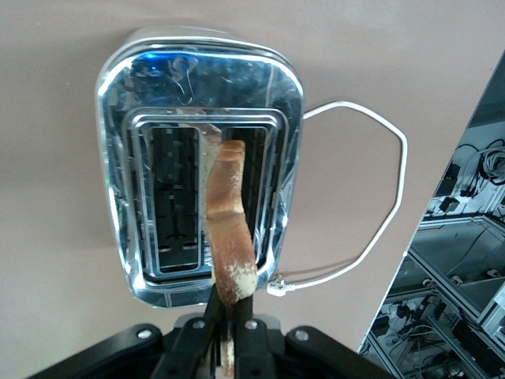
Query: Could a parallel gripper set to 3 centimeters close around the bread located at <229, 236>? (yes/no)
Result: Yes.
